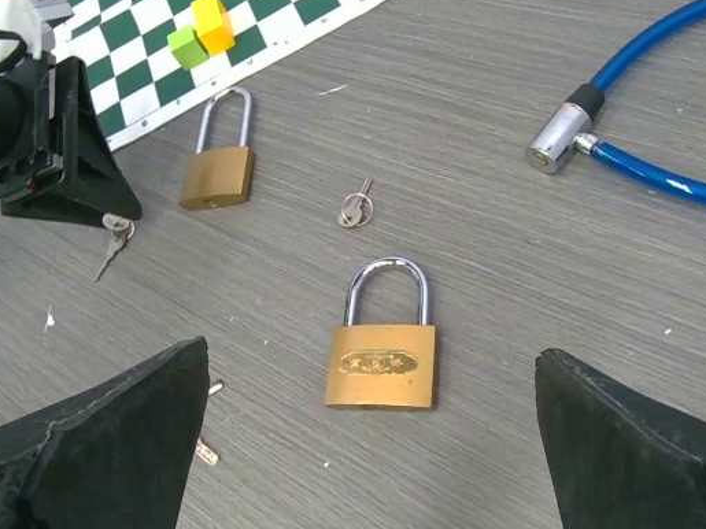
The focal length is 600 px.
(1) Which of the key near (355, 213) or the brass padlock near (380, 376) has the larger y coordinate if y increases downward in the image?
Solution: the brass padlock
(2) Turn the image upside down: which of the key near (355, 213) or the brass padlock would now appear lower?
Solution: the key
